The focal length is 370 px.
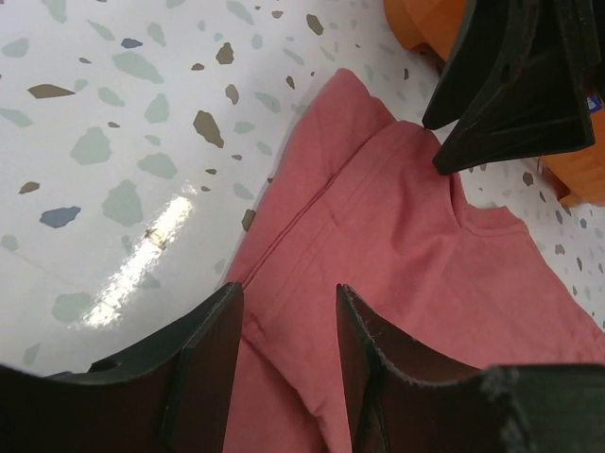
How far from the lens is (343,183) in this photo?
242mm

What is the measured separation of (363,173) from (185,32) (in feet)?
0.47

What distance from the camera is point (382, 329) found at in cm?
9.5

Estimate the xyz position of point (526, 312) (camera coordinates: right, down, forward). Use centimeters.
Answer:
(19.1, 7.3, 32.0)

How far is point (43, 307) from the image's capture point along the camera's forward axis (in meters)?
0.15

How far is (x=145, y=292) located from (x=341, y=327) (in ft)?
0.34

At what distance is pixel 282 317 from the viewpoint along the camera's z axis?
200mm

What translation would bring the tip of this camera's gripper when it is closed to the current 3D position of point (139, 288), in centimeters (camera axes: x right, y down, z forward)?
(-7.3, 0.4, 2.8)

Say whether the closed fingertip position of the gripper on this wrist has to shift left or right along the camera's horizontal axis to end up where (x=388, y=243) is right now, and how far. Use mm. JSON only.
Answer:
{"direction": "right", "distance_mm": 62}

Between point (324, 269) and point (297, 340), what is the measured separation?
0.147 feet

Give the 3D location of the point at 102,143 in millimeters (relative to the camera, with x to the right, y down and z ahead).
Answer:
(-105, -44, 186)

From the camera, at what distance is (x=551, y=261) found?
366mm

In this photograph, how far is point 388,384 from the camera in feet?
0.20

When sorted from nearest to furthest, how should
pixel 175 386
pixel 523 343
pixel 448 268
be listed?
pixel 175 386 → pixel 448 268 → pixel 523 343

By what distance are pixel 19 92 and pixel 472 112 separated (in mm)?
226

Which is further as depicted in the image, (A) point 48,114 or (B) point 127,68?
(B) point 127,68

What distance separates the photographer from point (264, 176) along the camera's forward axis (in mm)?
228

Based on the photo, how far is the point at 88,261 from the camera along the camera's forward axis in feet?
0.55

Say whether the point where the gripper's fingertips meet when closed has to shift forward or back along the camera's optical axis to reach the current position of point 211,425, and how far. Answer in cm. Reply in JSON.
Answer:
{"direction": "back", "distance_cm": 5.2}

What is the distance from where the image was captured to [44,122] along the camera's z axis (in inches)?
6.91

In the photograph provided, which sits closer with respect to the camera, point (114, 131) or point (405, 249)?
point (114, 131)

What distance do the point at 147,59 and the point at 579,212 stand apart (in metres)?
0.47

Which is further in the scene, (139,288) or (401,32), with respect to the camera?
(401,32)

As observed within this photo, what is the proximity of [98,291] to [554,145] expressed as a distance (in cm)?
24.1

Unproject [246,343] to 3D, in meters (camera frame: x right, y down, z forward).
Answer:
(-0.032, 0.059, 0.188)

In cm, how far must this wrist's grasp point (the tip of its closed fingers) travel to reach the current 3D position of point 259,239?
6.5

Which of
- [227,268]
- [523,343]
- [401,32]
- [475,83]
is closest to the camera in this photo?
[227,268]
